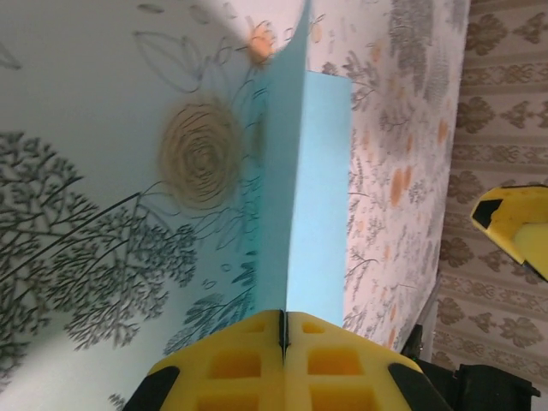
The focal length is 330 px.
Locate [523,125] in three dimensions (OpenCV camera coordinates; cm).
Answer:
(44.6, -14.6, 59.6)

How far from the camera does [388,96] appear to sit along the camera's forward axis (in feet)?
0.915

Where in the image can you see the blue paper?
[318, 188]

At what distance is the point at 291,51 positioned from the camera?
0.450 ft

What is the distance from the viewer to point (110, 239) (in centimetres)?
9.6

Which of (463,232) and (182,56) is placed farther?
(463,232)

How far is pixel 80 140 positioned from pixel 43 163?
0.011 metres

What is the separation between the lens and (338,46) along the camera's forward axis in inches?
7.64

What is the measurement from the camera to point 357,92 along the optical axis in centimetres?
22.5

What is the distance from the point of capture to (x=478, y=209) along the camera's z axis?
0.227 m

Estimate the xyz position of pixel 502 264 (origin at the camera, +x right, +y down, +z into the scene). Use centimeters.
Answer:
(44.9, 11.6, 65.8)

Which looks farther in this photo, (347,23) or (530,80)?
(530,80)

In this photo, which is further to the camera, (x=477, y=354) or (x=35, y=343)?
(x=477, y=354)

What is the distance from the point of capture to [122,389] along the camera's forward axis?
10.6 cm

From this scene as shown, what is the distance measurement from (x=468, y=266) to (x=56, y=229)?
30.44 inches

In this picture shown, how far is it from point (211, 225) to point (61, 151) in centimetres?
5.9

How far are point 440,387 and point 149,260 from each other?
0.472m

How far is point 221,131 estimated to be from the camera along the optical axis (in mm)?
126
